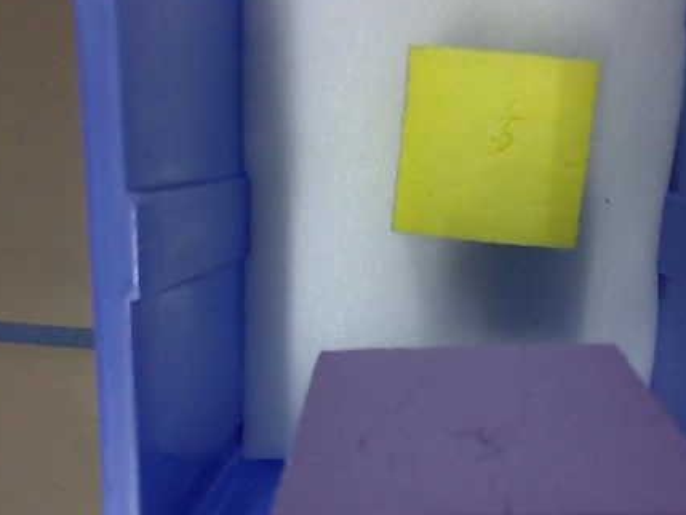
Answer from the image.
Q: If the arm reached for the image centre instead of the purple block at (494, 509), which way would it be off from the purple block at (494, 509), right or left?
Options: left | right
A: left
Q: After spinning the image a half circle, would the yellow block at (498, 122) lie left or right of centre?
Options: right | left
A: left
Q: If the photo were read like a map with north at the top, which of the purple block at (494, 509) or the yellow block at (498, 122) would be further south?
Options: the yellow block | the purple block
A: the purple block
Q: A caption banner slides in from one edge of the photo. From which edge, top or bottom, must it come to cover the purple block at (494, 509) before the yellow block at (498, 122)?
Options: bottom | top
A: bottom
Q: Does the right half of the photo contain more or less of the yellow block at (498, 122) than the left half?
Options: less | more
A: more
